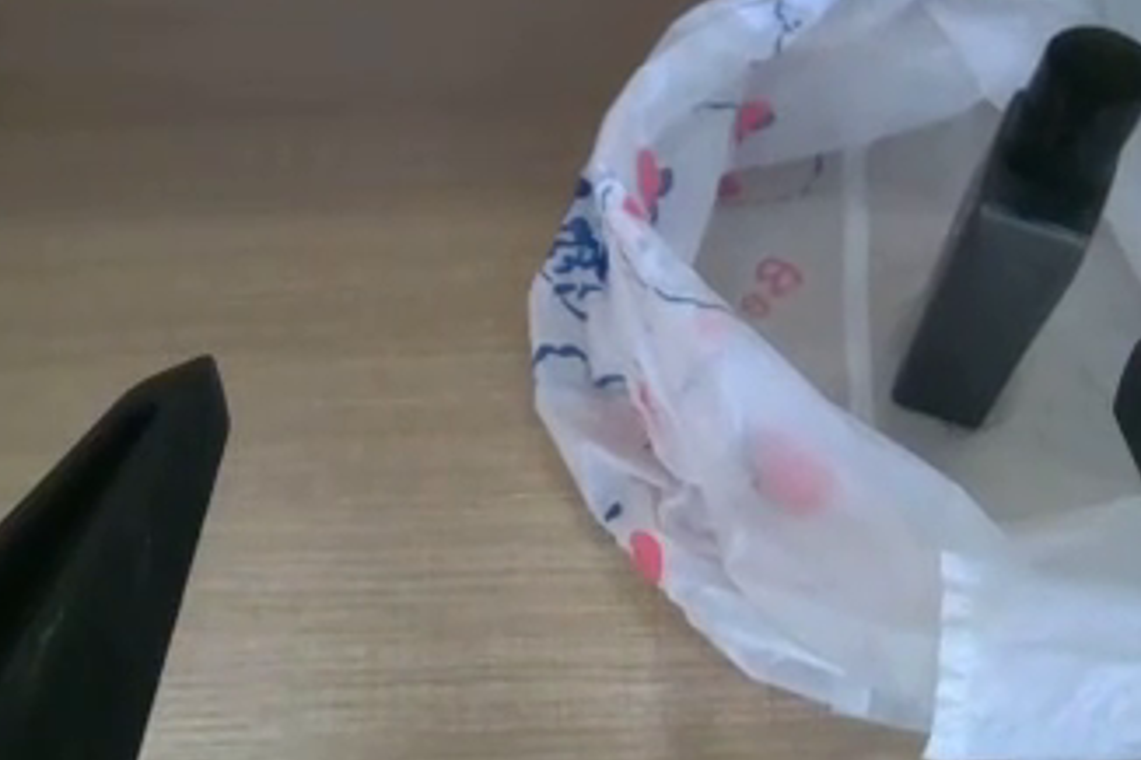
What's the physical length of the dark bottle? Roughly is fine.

approx. 0.13 m

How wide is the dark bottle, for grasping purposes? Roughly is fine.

approx. 0.03 m

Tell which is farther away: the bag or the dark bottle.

the dark bottle

